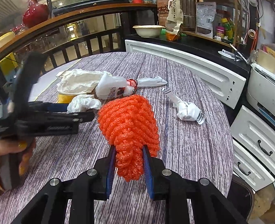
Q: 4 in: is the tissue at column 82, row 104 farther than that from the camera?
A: yep
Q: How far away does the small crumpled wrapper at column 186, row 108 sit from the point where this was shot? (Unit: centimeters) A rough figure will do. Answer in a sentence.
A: From the lens, the small crumpled wrapper at column 186, row 108 is about 20 cm away.
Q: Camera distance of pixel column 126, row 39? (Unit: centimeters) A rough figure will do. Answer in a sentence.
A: The camera sees pixel column 126, row 39 at a depth of 80 cm.
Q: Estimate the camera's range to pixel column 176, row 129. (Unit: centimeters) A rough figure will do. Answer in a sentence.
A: Pixel column 176, row 129 appears at a camera distance of 21 cm.
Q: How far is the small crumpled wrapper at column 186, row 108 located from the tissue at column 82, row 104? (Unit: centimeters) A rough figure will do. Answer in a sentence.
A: The real-world distance between the small crumpled wrapper at column 186, row 108 and the tissue at column 82, row 104 is approximately 18 cm.
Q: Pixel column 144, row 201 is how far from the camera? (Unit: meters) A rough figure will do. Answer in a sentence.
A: From the viewpoint of this photo, pixel column 144, row 201 is 0.13 m away.
